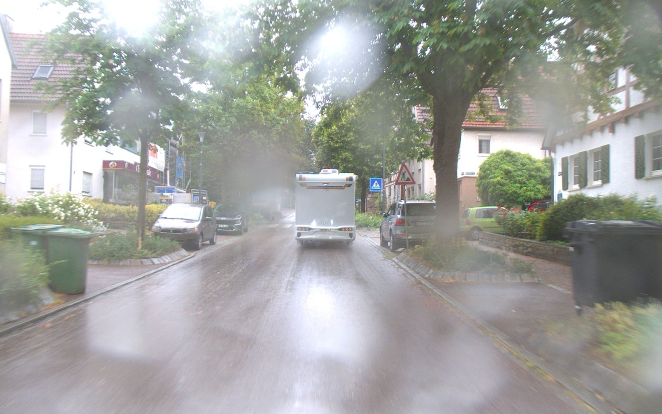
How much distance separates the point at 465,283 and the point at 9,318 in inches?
314

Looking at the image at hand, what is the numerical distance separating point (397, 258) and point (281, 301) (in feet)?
27.6

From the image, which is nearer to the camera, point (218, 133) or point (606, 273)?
point (606, 273)

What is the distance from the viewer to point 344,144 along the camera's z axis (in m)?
46.6

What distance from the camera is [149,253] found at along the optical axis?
15.2 meters

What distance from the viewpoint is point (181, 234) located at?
19.7m

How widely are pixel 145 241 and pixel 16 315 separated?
817 centimetres

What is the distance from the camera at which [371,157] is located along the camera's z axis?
46.2 meters

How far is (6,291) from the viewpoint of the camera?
7.70 m

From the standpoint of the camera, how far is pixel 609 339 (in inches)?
224

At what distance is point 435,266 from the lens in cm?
1363

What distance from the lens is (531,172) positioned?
29082 mm

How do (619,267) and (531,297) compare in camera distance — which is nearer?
(619,267)

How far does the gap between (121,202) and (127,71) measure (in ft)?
70.3

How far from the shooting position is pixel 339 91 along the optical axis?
57.2ft

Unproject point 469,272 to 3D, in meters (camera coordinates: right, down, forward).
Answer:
(2.92, 1.32, 12.28)

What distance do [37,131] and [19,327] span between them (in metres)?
24.9

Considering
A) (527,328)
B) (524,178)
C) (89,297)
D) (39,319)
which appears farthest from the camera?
(524,178)

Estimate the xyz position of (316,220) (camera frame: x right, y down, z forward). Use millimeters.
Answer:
(-530, 456, 20967)

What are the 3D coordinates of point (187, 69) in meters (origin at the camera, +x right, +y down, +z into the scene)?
(-4.06, -3.72, 16.46)

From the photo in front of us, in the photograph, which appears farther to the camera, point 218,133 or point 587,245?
point 218,133

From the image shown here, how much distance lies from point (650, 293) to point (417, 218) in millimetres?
13529

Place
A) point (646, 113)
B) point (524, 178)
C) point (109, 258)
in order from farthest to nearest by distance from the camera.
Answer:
1. point (524, 178)
2. point (646, 113)
3. point (109, 258)
